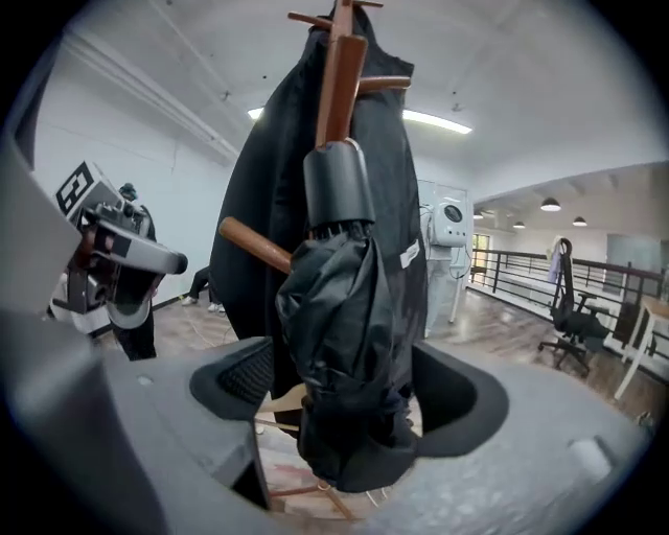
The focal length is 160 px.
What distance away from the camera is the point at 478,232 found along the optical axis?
3135 millimetres

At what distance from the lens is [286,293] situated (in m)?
0.090

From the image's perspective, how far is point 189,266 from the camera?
2.226 m

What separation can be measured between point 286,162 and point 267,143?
2.34 inches

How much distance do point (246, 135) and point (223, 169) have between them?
3.064 ft

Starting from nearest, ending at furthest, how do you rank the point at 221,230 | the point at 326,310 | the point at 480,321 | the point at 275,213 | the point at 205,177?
the point at 326,310, the point at 221,230, the point at 275,213, the point at 480,321, the point at 205,177

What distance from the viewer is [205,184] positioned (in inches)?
96.44

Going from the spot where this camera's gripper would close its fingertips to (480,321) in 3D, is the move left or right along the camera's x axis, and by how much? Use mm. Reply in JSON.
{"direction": "right", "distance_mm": 2009}

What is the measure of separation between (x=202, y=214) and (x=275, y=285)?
3553 millimetres

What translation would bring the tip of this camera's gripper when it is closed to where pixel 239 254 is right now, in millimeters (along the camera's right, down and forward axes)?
(-143, -68, 114)

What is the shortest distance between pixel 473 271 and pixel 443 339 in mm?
2893

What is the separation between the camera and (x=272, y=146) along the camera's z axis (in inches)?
7.94

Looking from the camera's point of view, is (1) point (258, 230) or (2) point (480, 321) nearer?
(1) point (258, 230)

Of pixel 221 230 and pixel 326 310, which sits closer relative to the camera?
pixel 326 310

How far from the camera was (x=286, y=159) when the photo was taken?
197 mm

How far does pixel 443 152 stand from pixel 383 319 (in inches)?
176.08

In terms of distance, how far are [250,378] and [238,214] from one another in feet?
0.737

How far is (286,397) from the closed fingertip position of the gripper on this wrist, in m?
0.188

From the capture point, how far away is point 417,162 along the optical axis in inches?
120.21

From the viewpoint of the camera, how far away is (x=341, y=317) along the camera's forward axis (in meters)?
0.082

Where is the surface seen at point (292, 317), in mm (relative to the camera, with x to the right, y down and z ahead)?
(-25, 30, 85)

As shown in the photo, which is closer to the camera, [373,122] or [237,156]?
[373,122]

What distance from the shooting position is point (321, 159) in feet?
0.325

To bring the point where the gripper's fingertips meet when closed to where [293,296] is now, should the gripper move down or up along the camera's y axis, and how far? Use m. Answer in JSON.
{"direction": "up", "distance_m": 0.034}

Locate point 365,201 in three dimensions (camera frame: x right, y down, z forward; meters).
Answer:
(0.018, -0.042, 0.099)

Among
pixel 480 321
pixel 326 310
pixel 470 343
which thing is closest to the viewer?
pixel 326 310

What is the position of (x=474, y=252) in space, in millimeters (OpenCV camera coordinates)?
(3344, -290, 3164)
